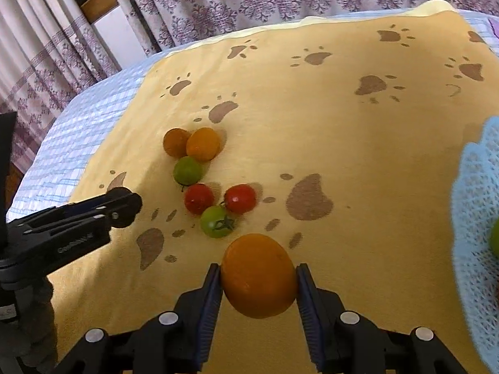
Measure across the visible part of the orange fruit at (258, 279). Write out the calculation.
Physical size ≈ 4.0 cm
Endpoints: (249, 234), (267, 317)
Apparent size = √((267 − 249)² + (317 − 234)²) = 85 px
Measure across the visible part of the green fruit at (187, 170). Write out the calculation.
Physical size ≈ 2.9 cm
Endpoints: (177, 182), (197, 161)
Apparent size = √((197 − 177)² + (182 − 161)²) = 29 px
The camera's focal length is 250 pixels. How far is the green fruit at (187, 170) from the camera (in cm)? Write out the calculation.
Depth = focal length × physical size ÷ apparent size = 250 × 2.9 ÷ 29 = 25.0 cm
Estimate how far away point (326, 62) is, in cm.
29.6
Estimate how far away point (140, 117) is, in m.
0.38
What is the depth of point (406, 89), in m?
0.22
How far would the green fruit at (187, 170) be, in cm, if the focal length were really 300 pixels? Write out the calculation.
Depth = focal length × physical size ÷ apparent size = 300 × 2.9 ÷ 29 = 30.0 cm
